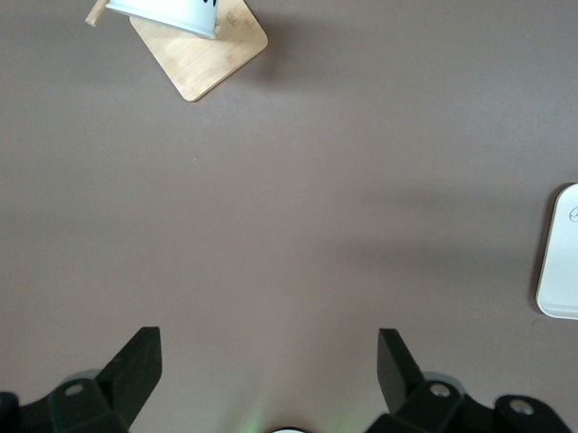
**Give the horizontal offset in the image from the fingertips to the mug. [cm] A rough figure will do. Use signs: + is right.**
-9

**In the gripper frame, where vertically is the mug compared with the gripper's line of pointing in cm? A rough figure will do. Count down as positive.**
-22

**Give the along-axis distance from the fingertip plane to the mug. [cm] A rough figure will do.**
16

